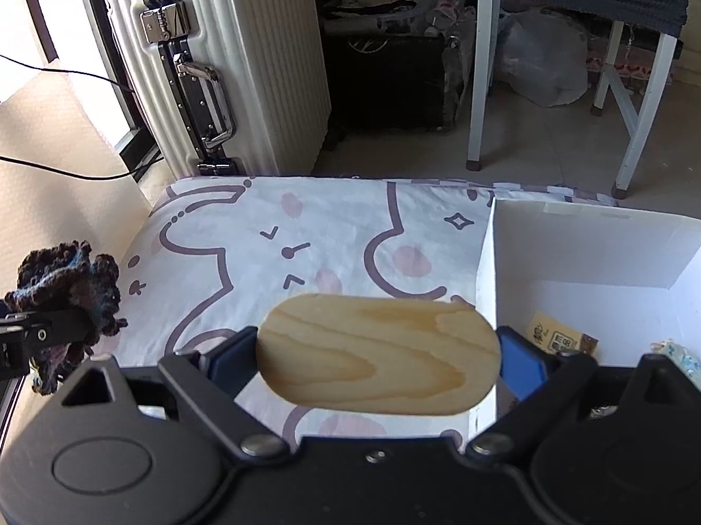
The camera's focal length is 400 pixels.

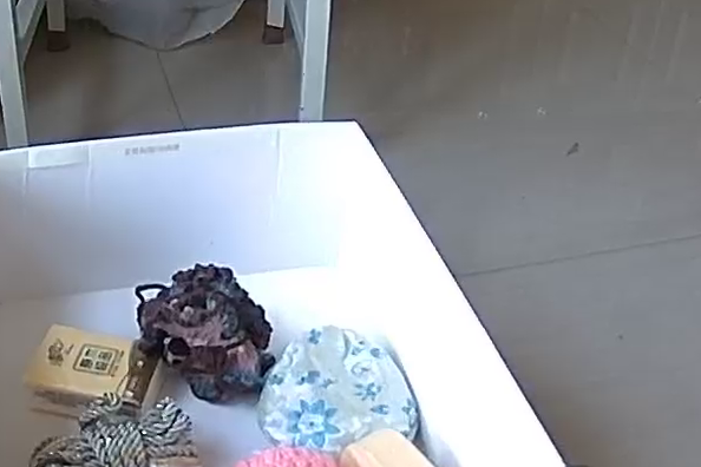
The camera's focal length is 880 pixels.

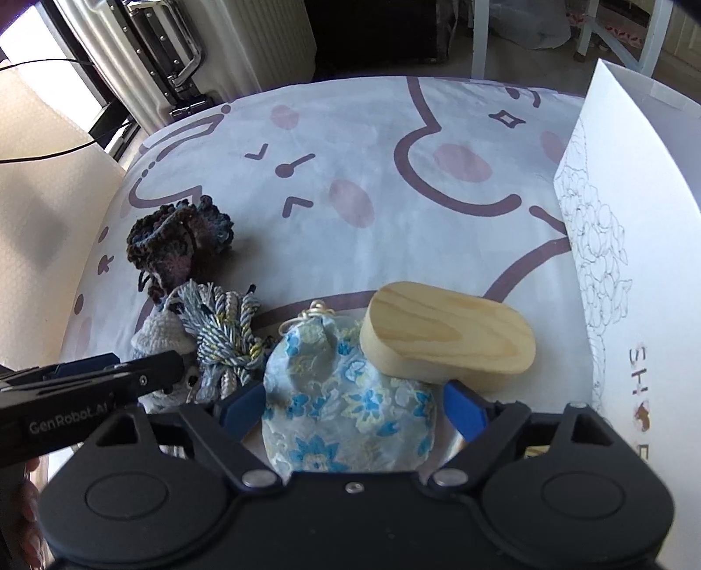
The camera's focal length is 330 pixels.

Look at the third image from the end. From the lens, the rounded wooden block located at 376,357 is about 0.119 m away.
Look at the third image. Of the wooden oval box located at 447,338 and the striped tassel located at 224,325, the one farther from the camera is the striped tassel.
